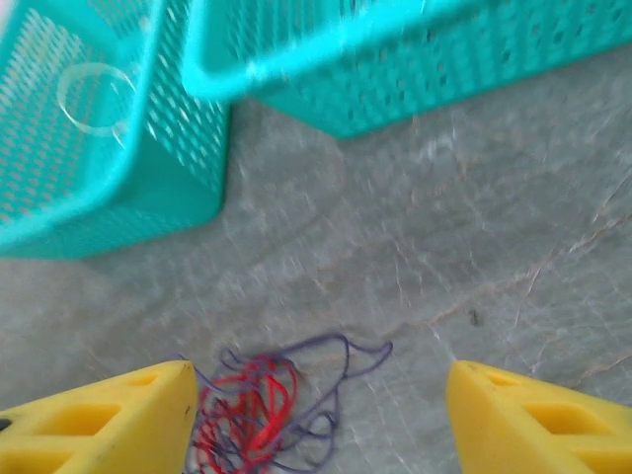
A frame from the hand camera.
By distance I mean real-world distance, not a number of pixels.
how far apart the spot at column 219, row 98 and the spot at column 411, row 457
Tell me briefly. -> Estimated: 188 millimeters.
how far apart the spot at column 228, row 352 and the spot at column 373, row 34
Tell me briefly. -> Estimated: 202 millimeters.
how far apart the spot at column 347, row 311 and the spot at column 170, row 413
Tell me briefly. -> Estimated: 149 millimeters.
